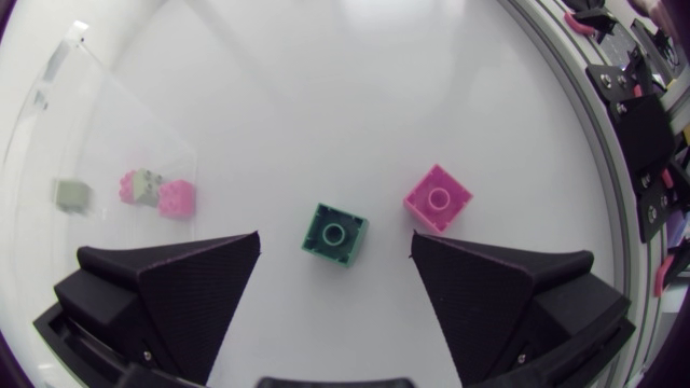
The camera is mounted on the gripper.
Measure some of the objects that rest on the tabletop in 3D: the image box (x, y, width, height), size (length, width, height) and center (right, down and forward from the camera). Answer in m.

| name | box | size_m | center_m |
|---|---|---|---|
| dark green toy block | [302, 204, 67, 63] | [0.032, 0.032, 0.021] | [-0.005, 0.027, 0.155] |

